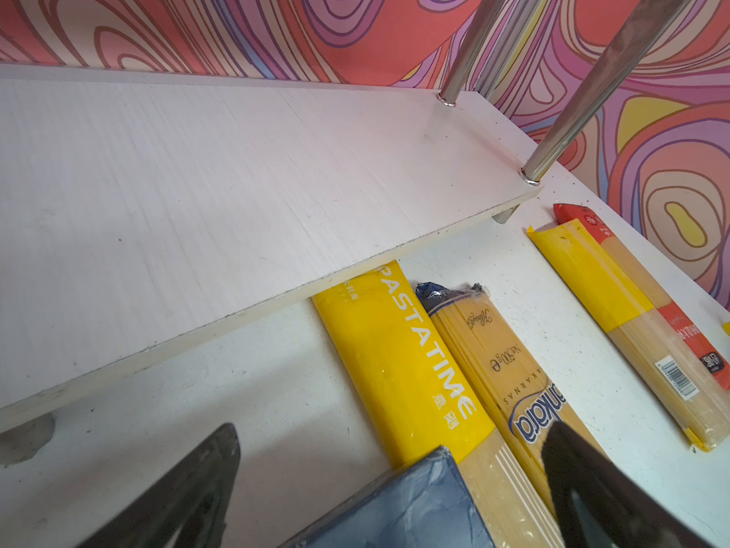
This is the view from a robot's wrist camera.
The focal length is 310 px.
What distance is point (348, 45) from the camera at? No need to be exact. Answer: About 0.50 m
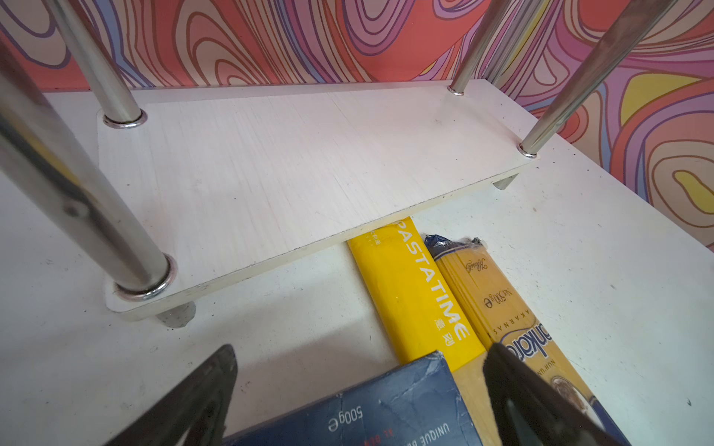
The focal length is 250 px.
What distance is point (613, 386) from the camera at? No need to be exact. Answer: About 0.26 m
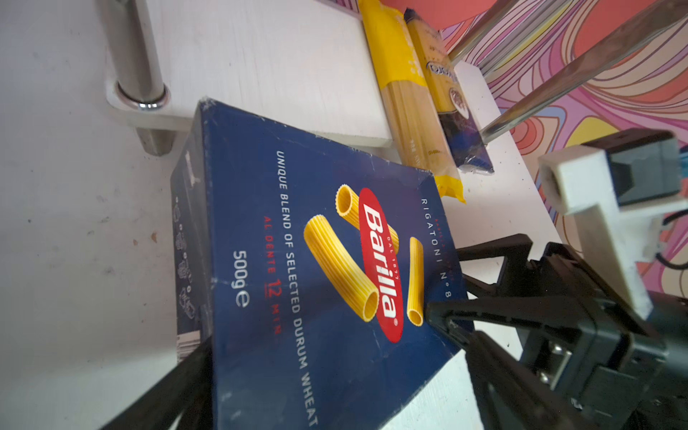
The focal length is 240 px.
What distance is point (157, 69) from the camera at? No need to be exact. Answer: About 0.16 m
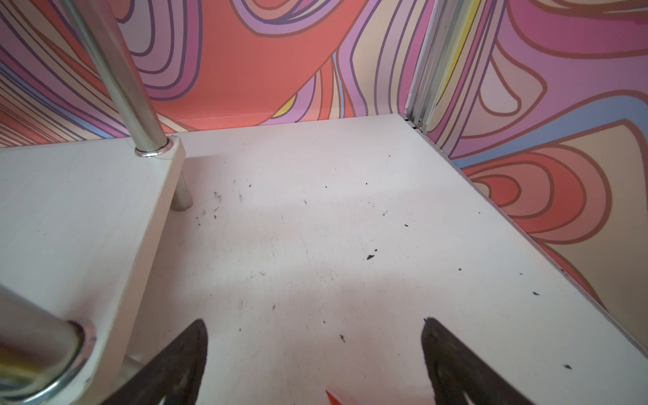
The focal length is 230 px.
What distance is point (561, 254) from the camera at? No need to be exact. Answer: About 0.25 m
